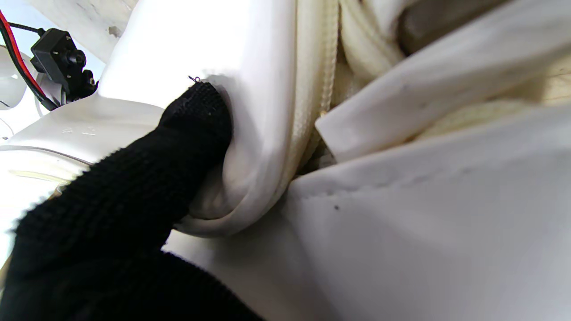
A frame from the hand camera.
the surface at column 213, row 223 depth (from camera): 0.08 meters
